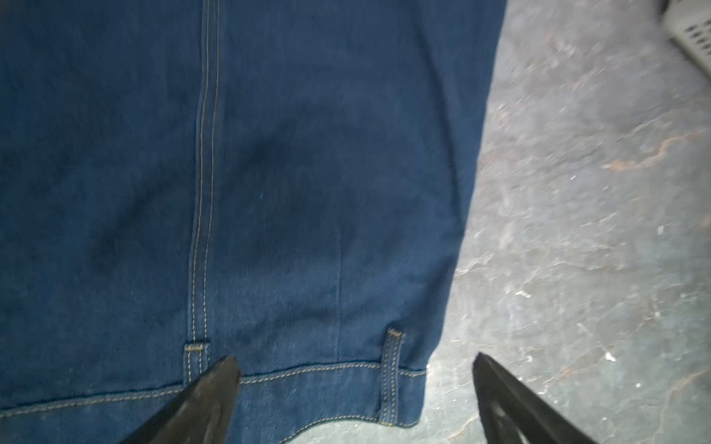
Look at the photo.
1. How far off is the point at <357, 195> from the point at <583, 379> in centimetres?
29.4 cm
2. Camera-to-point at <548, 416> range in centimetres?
6.3 cm
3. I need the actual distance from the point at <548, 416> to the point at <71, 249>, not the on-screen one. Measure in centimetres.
22.6 cm
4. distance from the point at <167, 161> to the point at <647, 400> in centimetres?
51.1 cm
